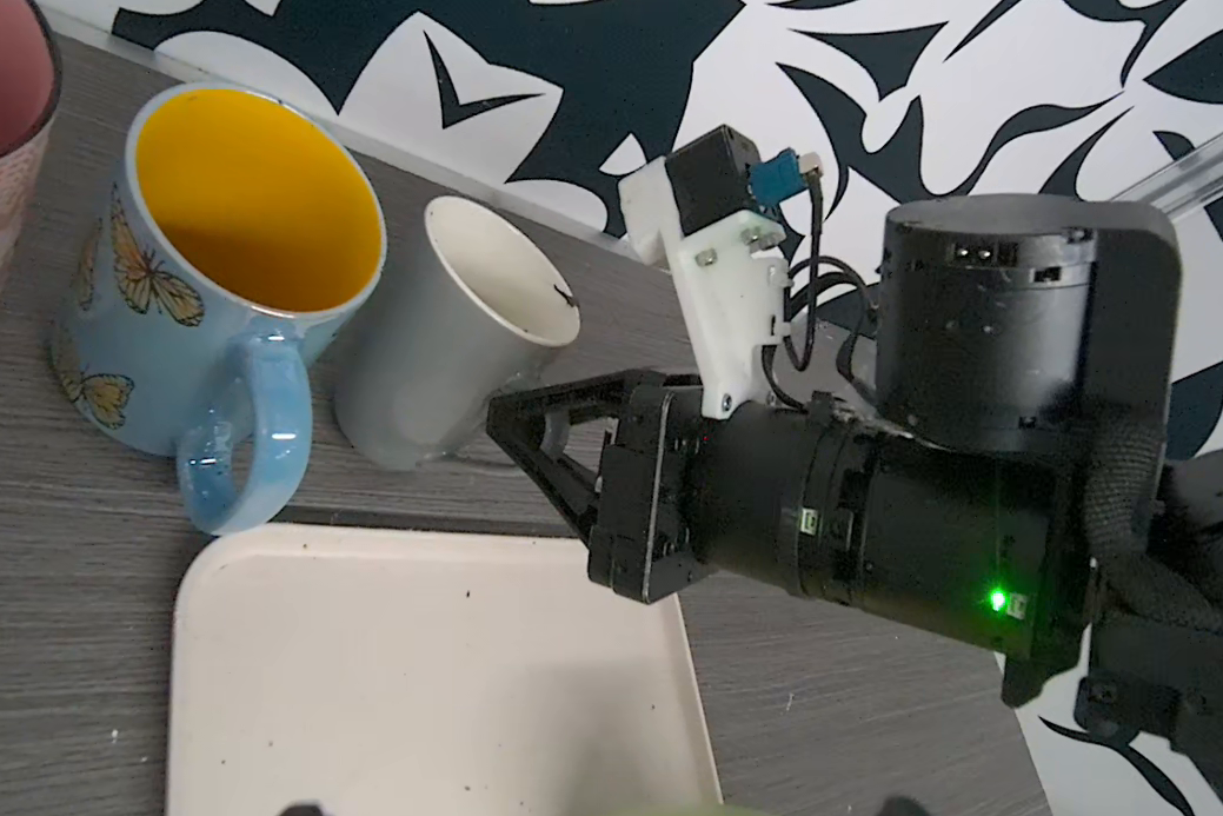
**Question:** From this view, does the blue butterfly mug located at x=254, y=198 appear narrower than 6 in?
**Answer:** yes

**Question:** In camera-relative terms, what left/right, up/down and forward/back movement carries the tray located at x=427, y=683 to the position of the handle located at x=231, y=506? I need it in inches. Positive means right and up and forward.
**Answer:** (-2.0, +3.3, -3.2)

**Question:** Picture-wise, does getting the blue butterfly mug located at x=254, y=198 to the handle require moving it down or up?
**Answer:** down

**Question:** If the robot picked up the handle, would it need to carry it left or right to reach the grey mug located at x=466, y=320?
**Answer:** right

**Question:** In camera-relative terms, what left/right, up/down and forward/back movement carries the blue butterfly mug located at x=254, y=198 to the position of the grey mug located at x=466, y=320? I need it in inches. Use signs: + is right and up and forward.
**Answer:** (+3.0, -1.6, +0.5)

